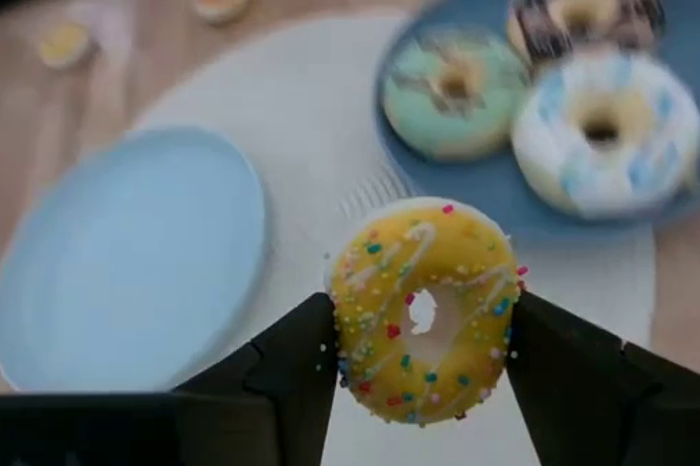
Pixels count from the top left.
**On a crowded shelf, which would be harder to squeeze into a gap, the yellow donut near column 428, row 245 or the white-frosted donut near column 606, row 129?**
The white-frosted donut.

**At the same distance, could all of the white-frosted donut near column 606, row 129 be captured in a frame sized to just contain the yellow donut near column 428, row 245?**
No.

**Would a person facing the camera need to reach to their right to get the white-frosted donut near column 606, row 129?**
No.

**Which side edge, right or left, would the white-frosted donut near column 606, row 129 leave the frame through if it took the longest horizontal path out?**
Left.

